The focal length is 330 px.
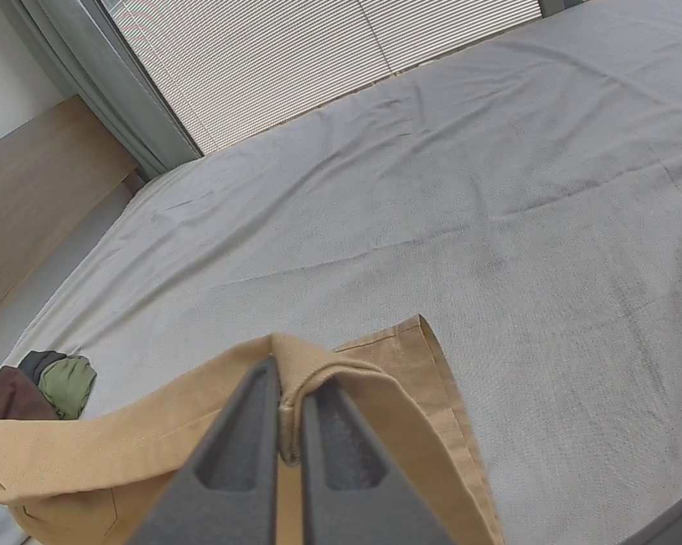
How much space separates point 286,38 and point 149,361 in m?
0.962

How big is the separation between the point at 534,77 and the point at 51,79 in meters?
1.581

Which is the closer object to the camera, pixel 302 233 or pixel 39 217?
pixel 302 233

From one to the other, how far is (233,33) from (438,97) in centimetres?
73.0

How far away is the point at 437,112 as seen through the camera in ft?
1.864

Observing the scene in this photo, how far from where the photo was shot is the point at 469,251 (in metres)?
0.345

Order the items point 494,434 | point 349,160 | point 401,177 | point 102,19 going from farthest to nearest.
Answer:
1. point 102,19
2. point 349,160
3. point 401,177
4. point 494,434

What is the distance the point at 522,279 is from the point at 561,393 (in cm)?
10.8

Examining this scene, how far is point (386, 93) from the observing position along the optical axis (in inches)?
29.26

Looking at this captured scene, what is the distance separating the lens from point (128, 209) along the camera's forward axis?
3.422 feet

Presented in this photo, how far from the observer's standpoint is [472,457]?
0.731ft

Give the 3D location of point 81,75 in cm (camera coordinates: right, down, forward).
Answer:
(-92.5, -66.3, 83.0)

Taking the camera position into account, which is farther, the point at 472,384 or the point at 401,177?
the point at 401,177

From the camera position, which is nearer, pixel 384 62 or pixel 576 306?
pixel 576 306

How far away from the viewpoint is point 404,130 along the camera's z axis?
1.899ft

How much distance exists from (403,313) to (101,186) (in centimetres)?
118.5

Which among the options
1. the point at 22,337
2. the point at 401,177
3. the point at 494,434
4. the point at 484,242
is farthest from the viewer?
the point at 22,337

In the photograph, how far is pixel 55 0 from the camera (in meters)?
0.608

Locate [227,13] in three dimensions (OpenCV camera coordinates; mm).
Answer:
(-345, -805, 805)

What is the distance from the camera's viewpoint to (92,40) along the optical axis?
29.27 inches

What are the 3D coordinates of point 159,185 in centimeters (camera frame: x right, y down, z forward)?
(-65.9, -29.6, 107.6)

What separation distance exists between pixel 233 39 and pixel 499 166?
37.22 inches

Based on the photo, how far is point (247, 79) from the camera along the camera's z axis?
0.966 meters
